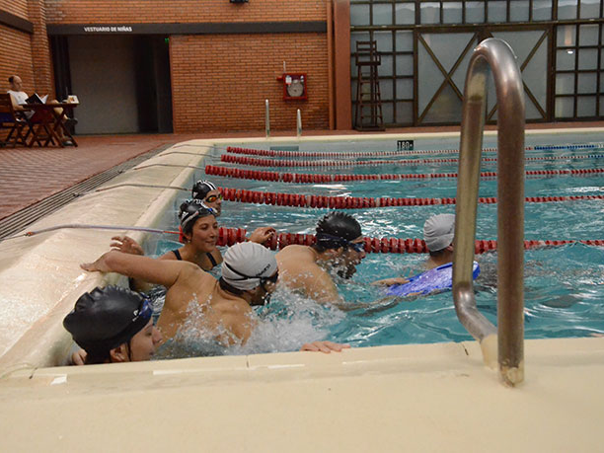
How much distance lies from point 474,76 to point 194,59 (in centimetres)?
1573

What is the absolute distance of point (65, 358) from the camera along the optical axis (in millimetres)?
2054

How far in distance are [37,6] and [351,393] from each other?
1678cm

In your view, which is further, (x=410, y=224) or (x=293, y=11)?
(x=293, y=11)

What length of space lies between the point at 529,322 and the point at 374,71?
13458 mm

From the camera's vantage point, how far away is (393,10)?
15772 mm

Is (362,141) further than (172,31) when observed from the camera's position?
No

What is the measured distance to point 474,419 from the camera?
1.25 metres

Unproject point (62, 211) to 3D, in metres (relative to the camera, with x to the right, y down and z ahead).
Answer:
(-1.62, -0.10, 4.23)

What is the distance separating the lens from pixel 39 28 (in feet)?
51.9

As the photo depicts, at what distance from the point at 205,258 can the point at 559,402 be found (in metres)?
2.67

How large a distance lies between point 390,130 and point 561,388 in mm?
14419

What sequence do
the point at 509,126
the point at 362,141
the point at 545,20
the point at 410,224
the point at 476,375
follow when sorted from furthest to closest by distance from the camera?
the point at 545,20
the point at 362,141
the point at 410,224
the point at 476,375
the point at 509,126

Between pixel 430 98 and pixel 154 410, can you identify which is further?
pixel 430 98

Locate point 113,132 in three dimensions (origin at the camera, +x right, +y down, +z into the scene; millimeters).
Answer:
(-5867, -2926, 19458)

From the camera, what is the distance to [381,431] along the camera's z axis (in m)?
1.23

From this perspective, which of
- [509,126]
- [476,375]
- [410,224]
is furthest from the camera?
[410,224]

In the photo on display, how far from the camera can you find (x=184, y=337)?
2672 mm

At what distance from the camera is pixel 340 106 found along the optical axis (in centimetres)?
1633

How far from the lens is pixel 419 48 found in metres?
15.9

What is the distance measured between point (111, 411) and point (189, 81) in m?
16.0

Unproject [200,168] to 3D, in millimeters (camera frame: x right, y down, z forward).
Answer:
(-1338, -770, 8234)

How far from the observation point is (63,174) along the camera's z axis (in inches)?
289
